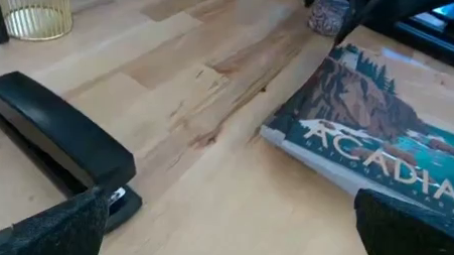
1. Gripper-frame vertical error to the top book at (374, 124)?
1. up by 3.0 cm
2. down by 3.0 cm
2. down by 3.0 cm
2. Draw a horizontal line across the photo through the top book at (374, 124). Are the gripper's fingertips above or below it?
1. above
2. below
2. below
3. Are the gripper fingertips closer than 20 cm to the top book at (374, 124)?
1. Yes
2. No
2. No
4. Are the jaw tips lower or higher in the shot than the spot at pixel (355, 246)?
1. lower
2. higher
2. higher
